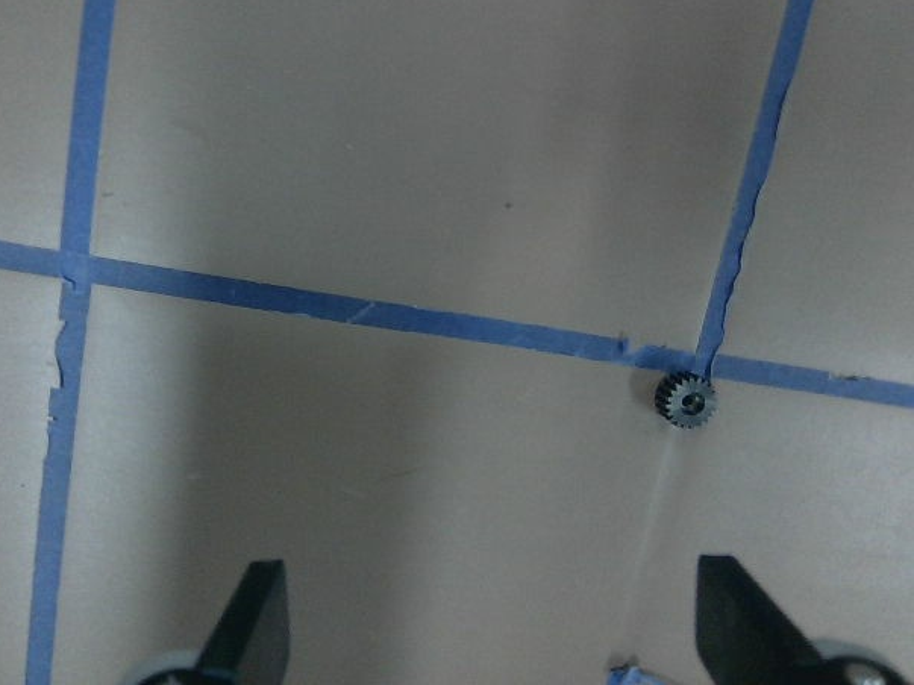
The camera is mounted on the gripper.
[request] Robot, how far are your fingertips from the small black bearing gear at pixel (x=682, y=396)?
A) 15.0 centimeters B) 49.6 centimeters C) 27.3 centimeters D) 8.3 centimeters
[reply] A
